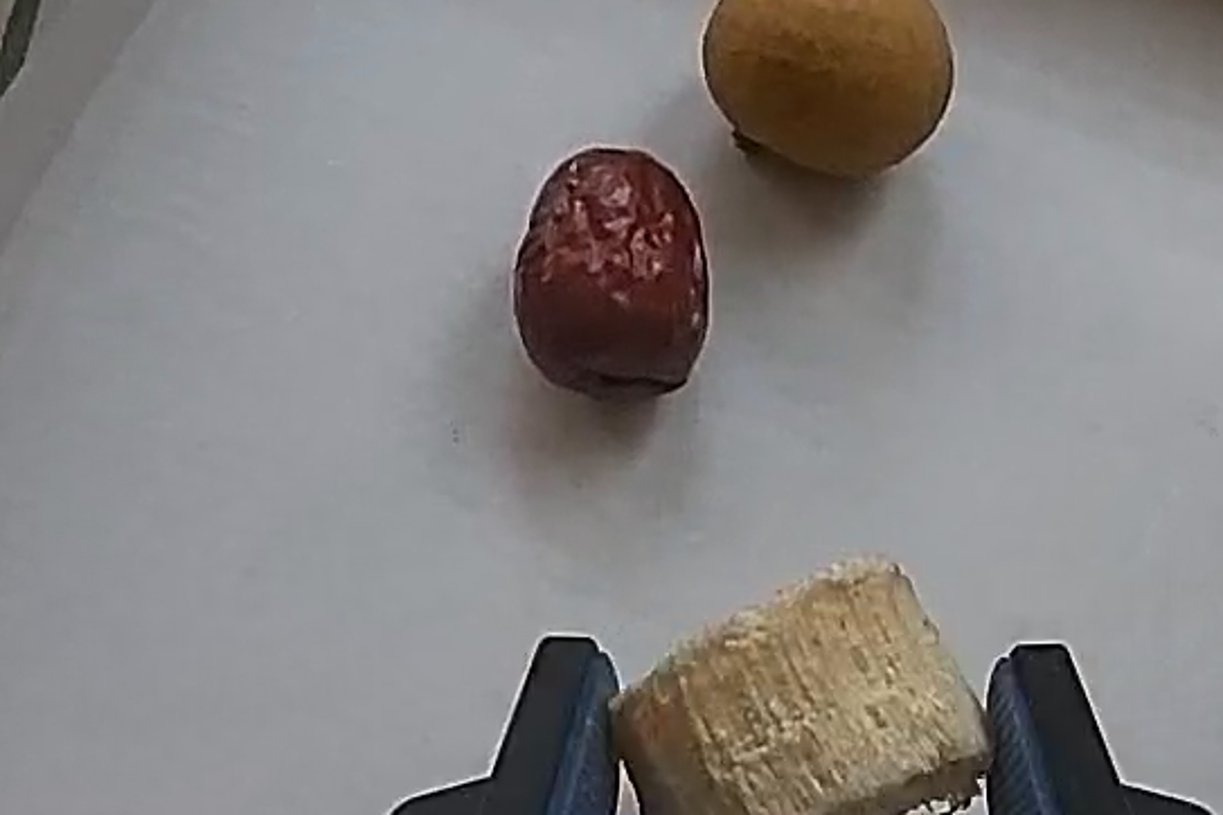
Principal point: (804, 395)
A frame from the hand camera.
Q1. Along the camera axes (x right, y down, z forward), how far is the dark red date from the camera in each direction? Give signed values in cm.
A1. (-2.0, -0.9, 14.2)

